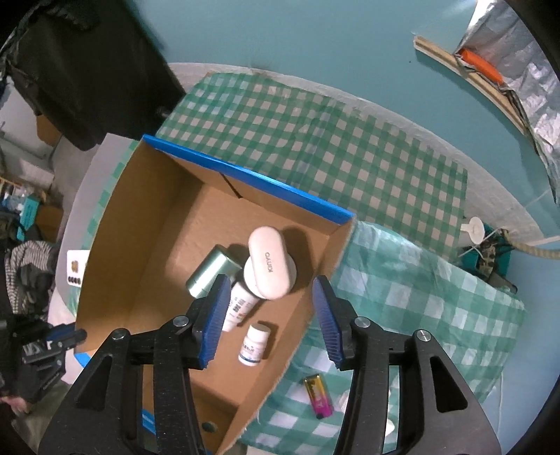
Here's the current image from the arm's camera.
the box located at 245,172 distance from viewpoint ... 6.4 in.
closest between the oval case located at 271,259 and the cloth located at 385,168 ... The oval case.
the small bottle located at 254,345 or the point at 415,91 farther away ... The point at 415,91.
the point at 156,113 depth beyond the point at 135,205 ... 27.0 in.
farther of the point at 332,172 and the point at 389,329 ... The point at 332,172.
the point at 289,279 depth ... 8.0 in.
3D dist the cloth located at 385,168 to the box located at 245,172 ... 23.8 in.
dist the point at 389,329 to the oval case located at 271,259 ... 7.3 in.
